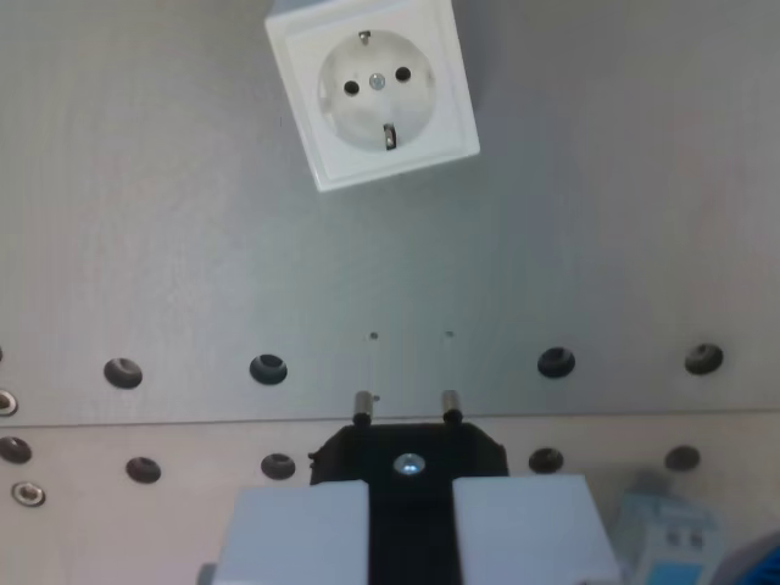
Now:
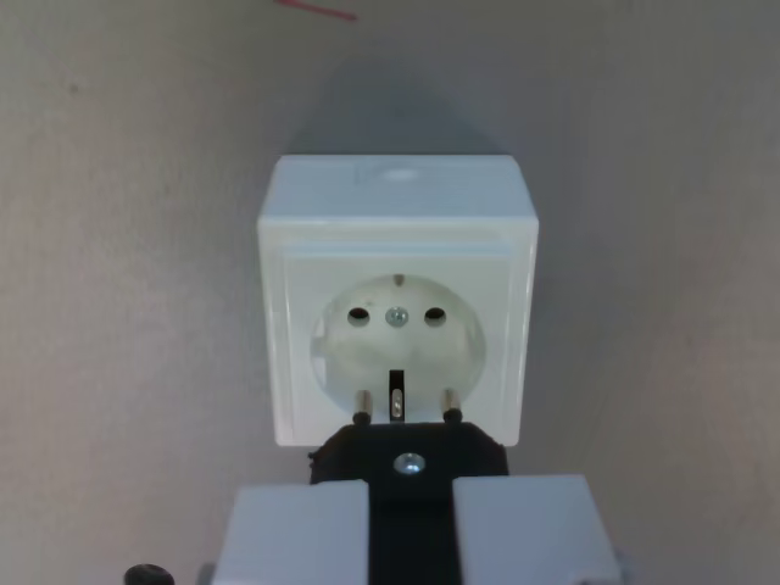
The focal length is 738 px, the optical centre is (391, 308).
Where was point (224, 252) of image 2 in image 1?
[256, 86]
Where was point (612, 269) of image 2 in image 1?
[537, 28]
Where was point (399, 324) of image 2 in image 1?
[380, 87]
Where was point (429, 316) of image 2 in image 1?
[400, 76]
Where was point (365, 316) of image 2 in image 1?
[356, 89]
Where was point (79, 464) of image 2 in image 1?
[195, 281]
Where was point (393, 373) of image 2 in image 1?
[385, 126]
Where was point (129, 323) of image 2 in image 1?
[204, 158]
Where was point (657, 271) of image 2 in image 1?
[571, 20]
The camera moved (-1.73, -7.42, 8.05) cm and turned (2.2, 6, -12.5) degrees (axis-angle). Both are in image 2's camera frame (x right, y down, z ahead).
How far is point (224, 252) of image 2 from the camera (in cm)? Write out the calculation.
In image 1: (256, 86)
Lens distortion: small
Corrected for the turn = (256, 86) rotated by (-2.2, -6, 12.5) degrees = (226, 79)
Shift in y = 79 − 252 = -173 px
Pixels from centre = 79 − 308 = -229 px
Depth = (focal length × move down − pixels from centre × move ahead) / shift = (738 × (-7.42) − (-229) × 8.05) / (-173) = (-5475.96 − (-1843.45)) / (-173) = -3632.51 / (-173) = 21.0 cm
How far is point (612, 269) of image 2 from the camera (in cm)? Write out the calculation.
In image 1: (537, 28)
Lens distortion: small
Corrected for the turn = (537, 28) rotated by (-2.2, -6, 12.5) degrees = (509, 93)
Shift in y = 93 − 269 = -176 px
Pixels from centre = 93 − 308 = -215 px
Depth = (focal length × move down − pixels from centre × move ahead) / shift = (738 × (-7.42) − (-215) × 8.05) / (-176) = (-5475.96 − (-1730.75)) / (-176) = -3745.21 / (-176) = 21.3 cm
